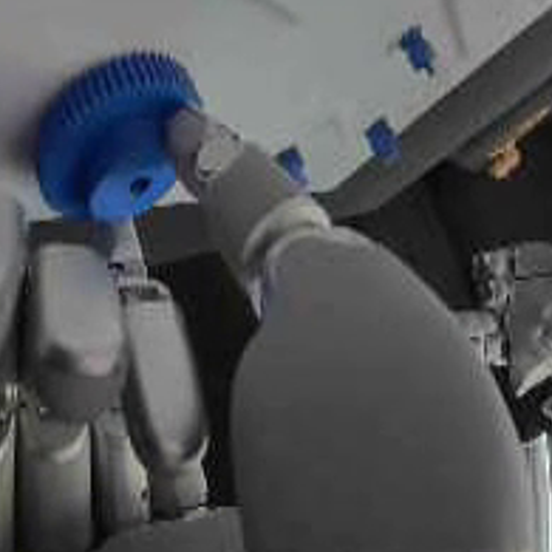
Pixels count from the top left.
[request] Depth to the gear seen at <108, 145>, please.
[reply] 0.112 m
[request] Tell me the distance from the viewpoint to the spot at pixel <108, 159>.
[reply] 0.113 m
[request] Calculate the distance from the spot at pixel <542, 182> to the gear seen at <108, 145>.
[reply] 3.085 m
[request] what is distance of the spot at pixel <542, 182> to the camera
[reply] 2.418 m
